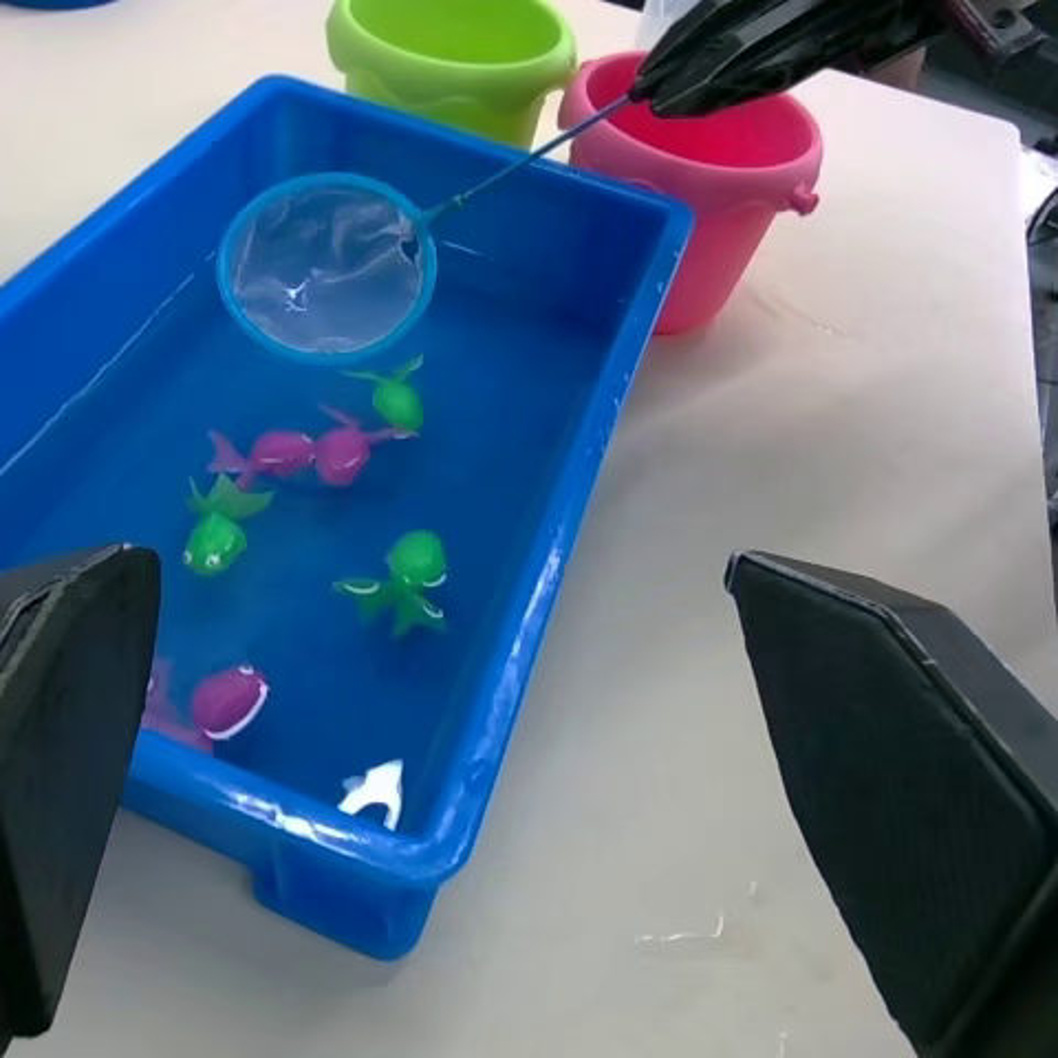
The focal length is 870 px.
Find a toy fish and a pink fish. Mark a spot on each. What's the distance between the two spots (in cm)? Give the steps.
Toy fish: pixel (214, 541), depth ~ 27.1 cm
Pink fish: pixel (283, 452), depth ~ 31.0 cm
Offset across the image ~ 3.4 cm
Depth offset = 31.0 - 27.1 = 3.9 cm
Distance = sqrt(offset across the image**2 + depth offset**2) = sqrt(3.4**2 + 3.9**2) = 5.2 cm
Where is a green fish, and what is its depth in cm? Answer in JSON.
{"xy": [395, 397], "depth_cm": 32.4}
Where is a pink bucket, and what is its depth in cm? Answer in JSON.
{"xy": [759, 170], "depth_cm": 34.2}
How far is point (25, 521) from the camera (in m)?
0.283
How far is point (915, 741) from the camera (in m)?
0.068
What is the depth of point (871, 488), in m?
0.374
